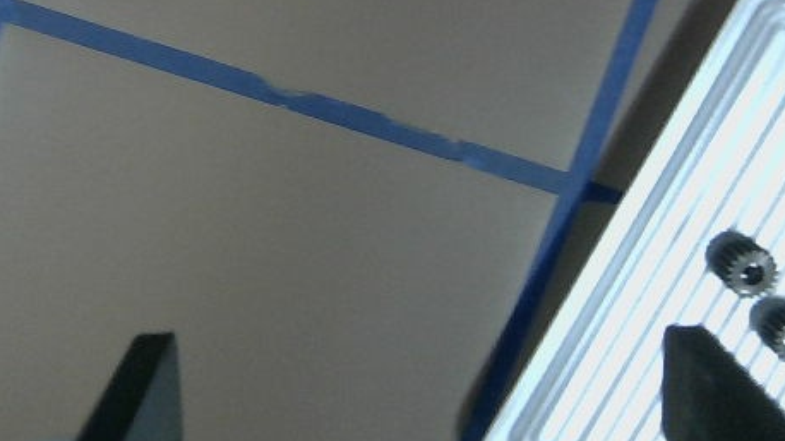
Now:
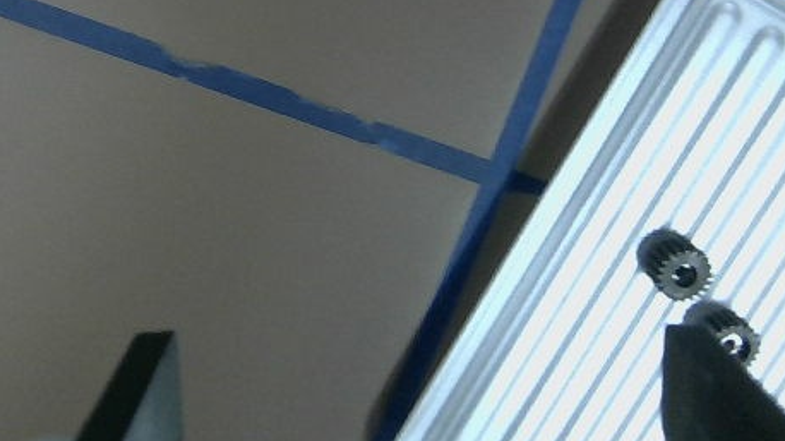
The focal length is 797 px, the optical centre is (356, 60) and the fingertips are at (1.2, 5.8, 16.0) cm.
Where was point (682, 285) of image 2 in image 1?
[750, 282]
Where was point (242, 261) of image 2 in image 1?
[337, 274]
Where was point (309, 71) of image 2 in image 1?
[398, 96]
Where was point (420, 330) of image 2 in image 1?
[504, 333]
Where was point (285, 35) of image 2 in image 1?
[375, 63]
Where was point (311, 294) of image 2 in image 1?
[402, 302]
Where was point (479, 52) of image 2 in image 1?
[555, 73]
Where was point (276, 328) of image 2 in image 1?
[371, 335]
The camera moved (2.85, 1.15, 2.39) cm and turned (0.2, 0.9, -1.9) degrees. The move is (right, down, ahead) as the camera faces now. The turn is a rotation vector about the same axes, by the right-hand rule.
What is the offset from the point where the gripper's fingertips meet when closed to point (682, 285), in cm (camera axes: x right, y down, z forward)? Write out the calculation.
Same point in image 1: (750, 282)
Lens distortion: small
Corrected for the turn = (750, 282) rotated by (-0.2, -0.9, 1.9) degrees = (727, 296)
Disparity in x = 727 - 682 = 45 px
Pixels from centre = 727 - 356 = 371 px
Depth = (focal length * move right - pixels from centre * move ahead) / disparity = (797 * 2.85 - 371 * 2.39) / 45 = (2271.45 - 886.69) / 45 = 1384.76 / 45 = 30.8 cm
Right of the camera = (x - centre x) * depth / focal length = (682 - 356) * 30.8 / 797 = 12.6 cm
Down from the camera = (y - centre y) * depth / focal length = (285 - 60) * 30.8 / 797 = 8.7 cm
Offset = (right, down, depth) - fingertips = (12.6, 8.7, 30.8) - (1.2, 5.8, 16.0) = (11.4, 2.9, 14.8) cm
Between the fingers? no
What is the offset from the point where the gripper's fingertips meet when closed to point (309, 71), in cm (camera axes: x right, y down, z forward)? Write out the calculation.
Same point in image 1: (398, 96)
Lens distortion: small
Corrected for the turn = (398, 96) rotated by (-0.2, -0.9, 1.9) degrees = (384, 100)
Disparity in x = 384 - 309 = 75 px
Pixels from centre = 384 - 356 = 28 px
Depth = (focal length * move right - pixels from centre * move ahead) / disparity = (797 * 2.85 - 28 * 2.39) / 75 = (2271.45 - 66.92) / 75 = 2204.53 / 75 = 29.4 cm
Right of the camera = (x - centre x) * depth / focal length = (309 - 356) * 29.4 / 797 = -1.7 cm
Down from the camera = (y - centre y) * depth / focal length = (71 - 60) * 29.4 / 797 = 0.4 cm
Offset = (right, down, depth) - fingertips = (-1.7, 0.4, 29.4) - (1.2, 5.8, 16.0) = (-2.9, -5.4, 13.4) cm
Between the fingers? no
